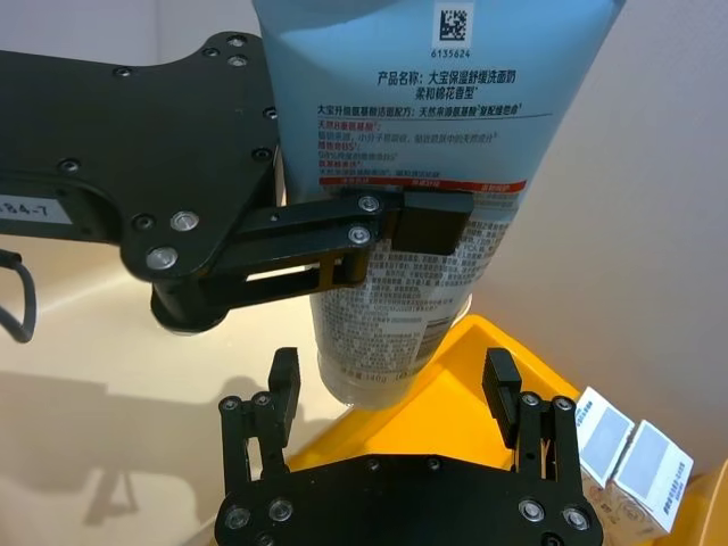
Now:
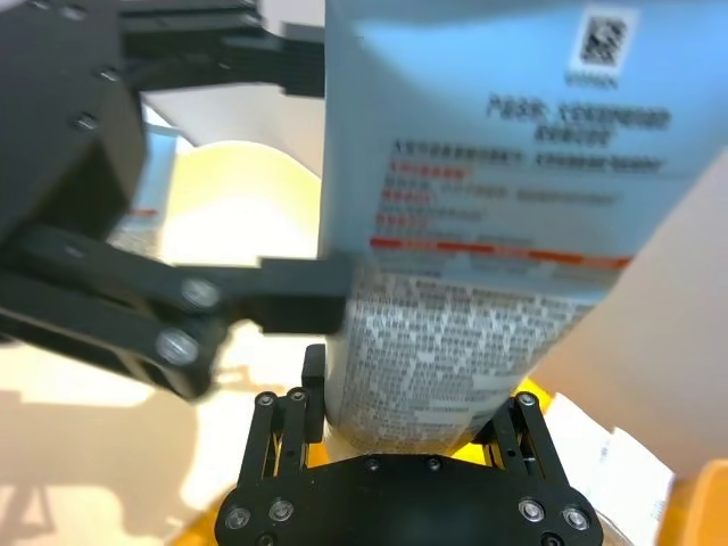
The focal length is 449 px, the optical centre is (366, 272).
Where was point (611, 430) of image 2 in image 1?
[637, 422]
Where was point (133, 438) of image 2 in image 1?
[199, 431]
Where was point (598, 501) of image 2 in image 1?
[626, 482]
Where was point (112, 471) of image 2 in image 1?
[183, 460]
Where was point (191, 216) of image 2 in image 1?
hidden
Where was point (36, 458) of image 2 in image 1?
[118, 447]
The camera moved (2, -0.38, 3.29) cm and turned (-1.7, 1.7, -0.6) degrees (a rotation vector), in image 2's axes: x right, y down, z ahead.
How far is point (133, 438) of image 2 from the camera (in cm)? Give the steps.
Match in image 1: (199, 431)
Lens distortion: small
Without the rotation = (199, 431) rotated by (1.7, -1.7, 0.6) degrees = (184, 416)
Parallax in x = 184 - 133 = 51 px
Pixels from centre = 184 - 366 = -182 px
Depth = (focal length · move right - pixels from centre · move ahead) / parallax = (449 · 2 - (-182) · 3.29) / 51 = (898 - (-598.78)) / 51 = 1496.78 / 51 = 29.3 cm
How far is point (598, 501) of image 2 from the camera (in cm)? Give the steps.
Match in image 1: (626, 482)
Lens distortion: small
Without the rotation = (626, 482) rotated by (1.7, -1.7, 0.6) degrees = (603, 465)
Parallax in y = 465 - 501 = -36 px
Pixels from centre = 465 - 272 = 193 px
Depth = (focal length · move down - pixels from centre · move ahead) / parallax = (449 · (-0.38) - 193 · 3.29) / (-36) = (-170.62 - 634.97) / (-36) = -805.59 / (-36) = 22.4 cm
